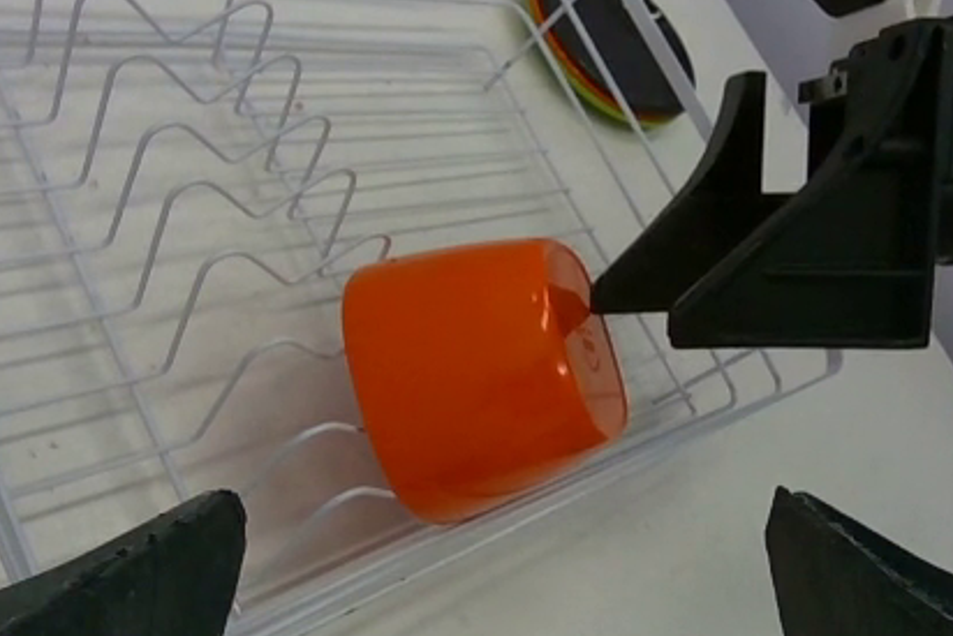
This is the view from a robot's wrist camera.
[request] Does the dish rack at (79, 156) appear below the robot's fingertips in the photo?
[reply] no
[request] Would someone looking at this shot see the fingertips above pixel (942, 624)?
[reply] yes
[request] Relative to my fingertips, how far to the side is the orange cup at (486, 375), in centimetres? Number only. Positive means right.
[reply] -1.1
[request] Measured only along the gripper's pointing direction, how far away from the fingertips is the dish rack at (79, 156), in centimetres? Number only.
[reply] 27.0
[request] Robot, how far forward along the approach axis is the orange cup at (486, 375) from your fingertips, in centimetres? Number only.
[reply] 14.1
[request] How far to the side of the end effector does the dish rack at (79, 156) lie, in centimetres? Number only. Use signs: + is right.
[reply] -19.8
